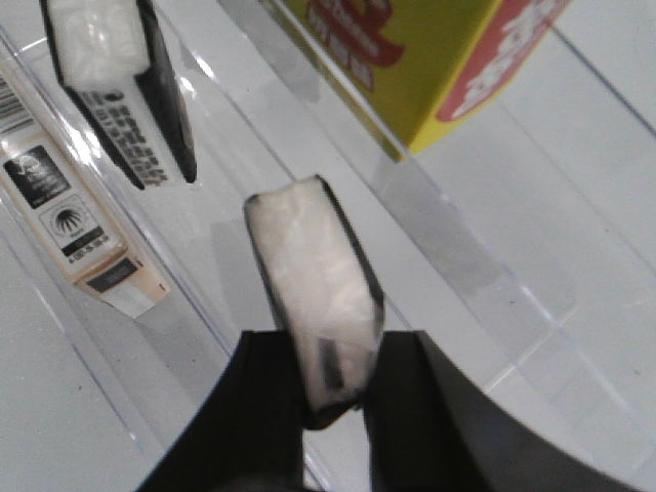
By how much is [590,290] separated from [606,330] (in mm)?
24

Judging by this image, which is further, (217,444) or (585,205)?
(585,205)

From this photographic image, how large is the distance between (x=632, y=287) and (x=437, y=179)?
0.13 m

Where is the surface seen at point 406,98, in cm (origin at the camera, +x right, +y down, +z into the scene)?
(1.9, -3.1, 11.7)

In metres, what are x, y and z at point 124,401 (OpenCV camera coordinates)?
(-0.097, 0.081, 0.247)

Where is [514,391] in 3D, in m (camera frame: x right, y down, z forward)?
(0.102, 0.085, 0.274)

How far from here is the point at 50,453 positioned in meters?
0.24

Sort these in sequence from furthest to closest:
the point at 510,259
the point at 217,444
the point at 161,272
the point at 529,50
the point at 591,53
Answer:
the point at 591,53, the point at 510,259, the point at 161,272, the point at 529,50, the point at 217,444

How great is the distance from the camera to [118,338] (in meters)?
0.26

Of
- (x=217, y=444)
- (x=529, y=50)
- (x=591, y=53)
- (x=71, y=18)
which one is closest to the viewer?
(x=217, y=444)

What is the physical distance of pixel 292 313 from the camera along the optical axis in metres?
0.10

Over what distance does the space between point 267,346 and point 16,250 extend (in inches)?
8.36

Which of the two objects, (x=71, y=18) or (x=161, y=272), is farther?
(x=161, y=272)

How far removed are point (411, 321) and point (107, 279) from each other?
16.0cm

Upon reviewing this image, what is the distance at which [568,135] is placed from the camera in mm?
328

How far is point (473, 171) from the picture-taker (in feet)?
1.02

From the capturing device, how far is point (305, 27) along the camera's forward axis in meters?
0.13

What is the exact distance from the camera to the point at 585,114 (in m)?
0.34

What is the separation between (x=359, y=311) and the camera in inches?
3.82

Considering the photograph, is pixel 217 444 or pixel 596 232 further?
pixel 596 232

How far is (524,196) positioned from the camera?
31.1 cm

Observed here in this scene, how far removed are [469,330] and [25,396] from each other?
22.7cm

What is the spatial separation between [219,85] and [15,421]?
0.21 m
